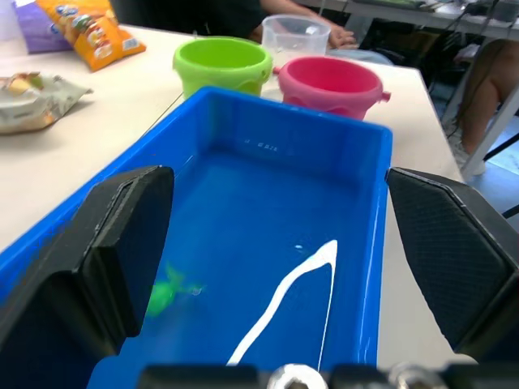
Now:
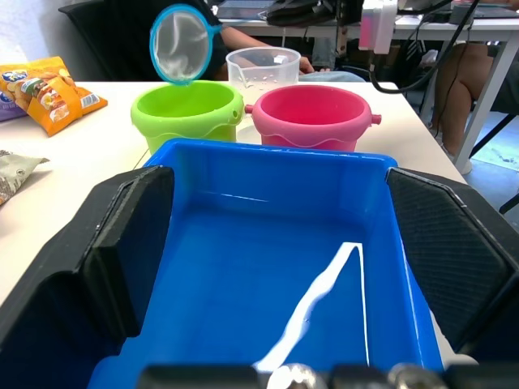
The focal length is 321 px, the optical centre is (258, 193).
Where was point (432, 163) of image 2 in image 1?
[432, 147]
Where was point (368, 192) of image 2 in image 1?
[364, 156]
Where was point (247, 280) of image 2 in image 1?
[252, 210]
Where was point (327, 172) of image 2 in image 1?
[333, 133]
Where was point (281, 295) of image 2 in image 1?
[278, 224]
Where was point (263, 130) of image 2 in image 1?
[285, 90]
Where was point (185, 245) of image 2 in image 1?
[205, 177]
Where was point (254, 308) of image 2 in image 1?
[255, 229]
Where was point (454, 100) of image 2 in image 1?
[480, 99]
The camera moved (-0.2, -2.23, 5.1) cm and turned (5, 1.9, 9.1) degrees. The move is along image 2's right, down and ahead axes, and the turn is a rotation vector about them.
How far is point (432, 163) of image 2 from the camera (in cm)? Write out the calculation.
Same point in image 1: (432, 147)
Lens distortion: small
Without the rotation = (432, 147) rotated by (-5, -1.9, -9.1) degrees = (410, 150)
Parallax in x = 410 - 432 = -22 px
Pixels from centre = 410 - 258 = 152 px
Depth = (focal length · move right - pixels from centre · move ahead) / parallax = (321 · (-0.2) - 152 · 5.1) / (-22) = (-64.2 - 775.2) / (-22) = -839.4 / (-22) = 38.2 cm
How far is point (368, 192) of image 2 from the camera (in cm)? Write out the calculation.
Same point in image 1: (364, 156)
Lens distortion: small
Without the rotation = (364, 156) rotated by (-5, -1.9, -9.1) degrees = (347, 169)
Parallax in y = 169 - 192 = -23 px
Pixels from centre = 169 - 193 = -24 px
Depth = (focal length · move down - pixels from centre · move ahead) / parallax = (321 · (-2.23) - (-24) · 5.1) / (-23) = (-715.83 - (-122.4)) / (-23) = -593.43 / (-23) = 25.8 cm
